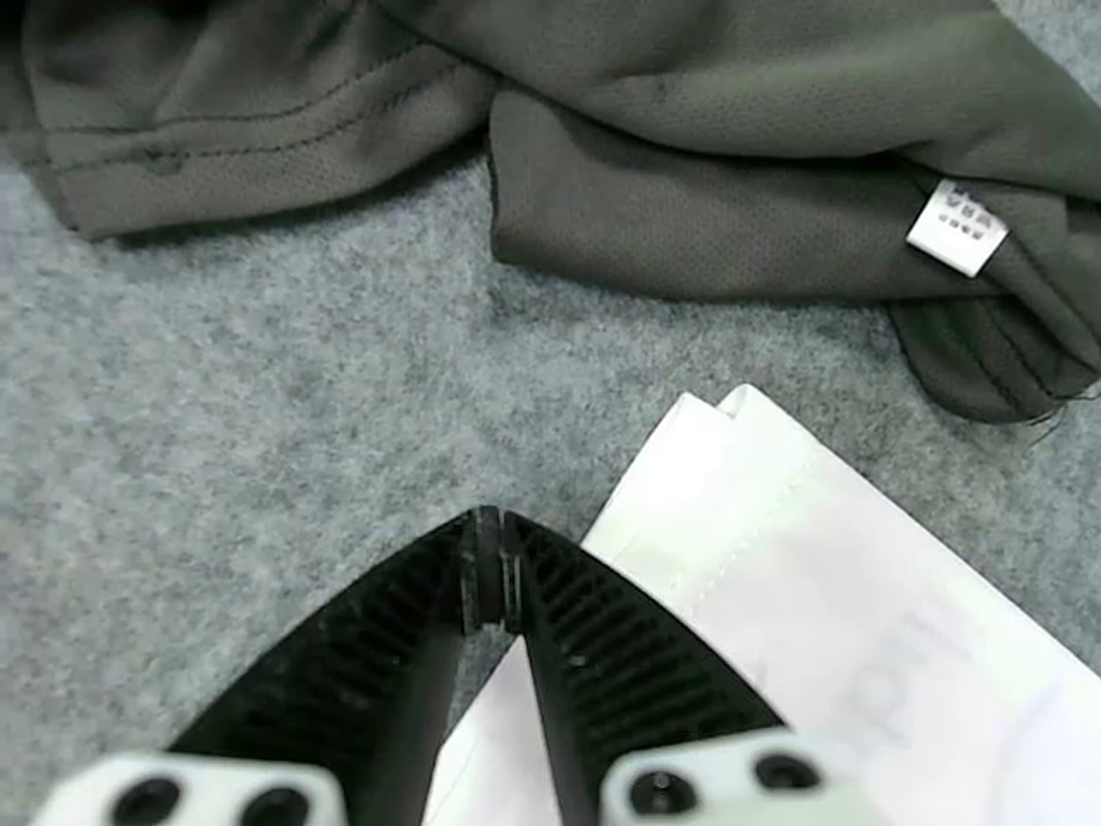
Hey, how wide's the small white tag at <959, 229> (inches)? about 0.6 inches
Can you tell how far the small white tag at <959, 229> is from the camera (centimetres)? about 14.0 centimetres
